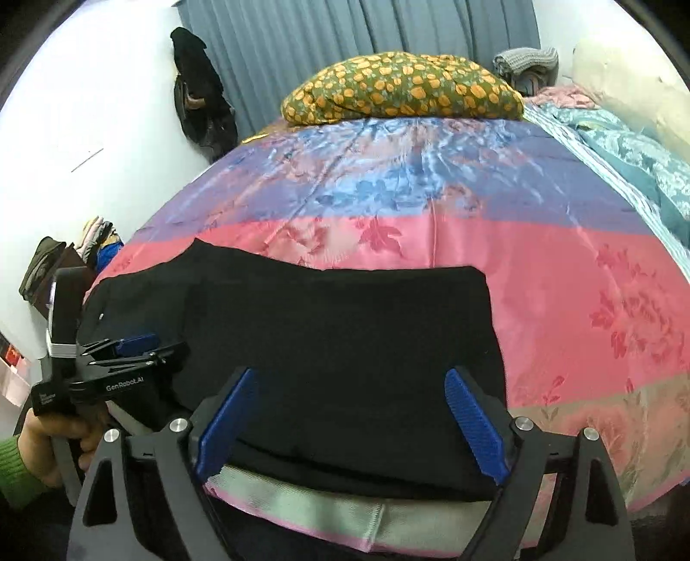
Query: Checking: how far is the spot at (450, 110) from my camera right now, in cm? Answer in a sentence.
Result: Measured from the camera, the spot at (450, 110) is 68.7 cm away.
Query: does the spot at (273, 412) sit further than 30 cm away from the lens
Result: no
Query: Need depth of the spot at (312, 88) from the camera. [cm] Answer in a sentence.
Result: The distance from the camera to the spot at (312, 88) is 80.8 cm.
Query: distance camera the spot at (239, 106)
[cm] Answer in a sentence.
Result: The distance between the lens and the spot at (239, 106) is 201.6 cm.
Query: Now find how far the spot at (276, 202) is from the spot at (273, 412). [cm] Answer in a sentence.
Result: Going straight from the spot at (273, 412) to the spot at (276, 202) covers 37.6 cm.
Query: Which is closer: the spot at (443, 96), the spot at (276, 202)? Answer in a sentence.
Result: Between the spot at (443, 96) and the spot at (276, 202), the one more in the foreground is the spot at (276, 202).
